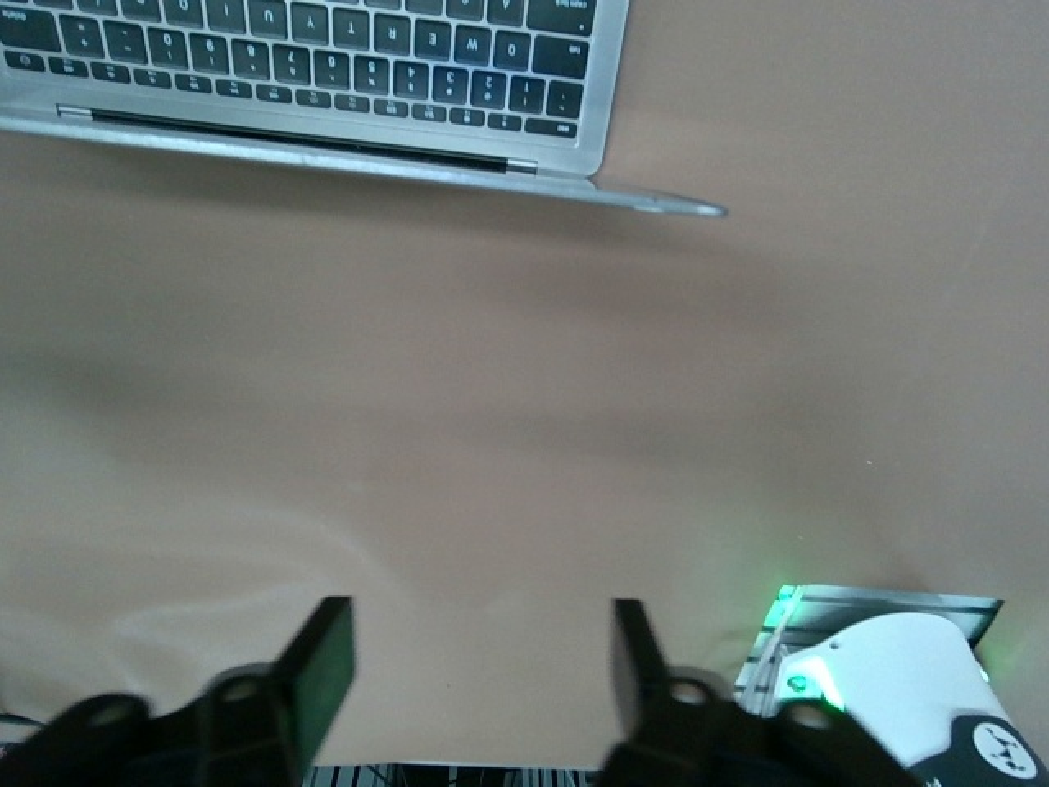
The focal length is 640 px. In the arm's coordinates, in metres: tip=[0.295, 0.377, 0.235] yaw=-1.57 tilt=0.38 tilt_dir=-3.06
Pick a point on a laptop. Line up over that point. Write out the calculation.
Laptop: pixel (482, 94)
Spot straight below the gripper: (491, 302)
Offset right in the image: about -0.001 m
Offset up in the image: about 0.113 m
Image right, in the arm's axes = (cos(yaw), sin(yaw)) = (cos(-1.57), sin(-1.57)) = (0.001, -1.000)
Image up, in the arm's axes = (-sin(yaw), cos(yaw)) = (1.000, 0.001)
Move = offset right * image right + offset up * image up = -0.001 * (0.001, -1.000) + 0.113 * (1.000, 0.001) = (0.113, 0.001) m
New position = tip + move = (0.295, 0.377) + (0.113, 0.001) = (0.408, 0.378) m
Length of the move = sqrt(0.113^2 + 0.001^2) = 0.113 m
Already lined up (within 0.02 m)? 0.113 >= 0.02, so no
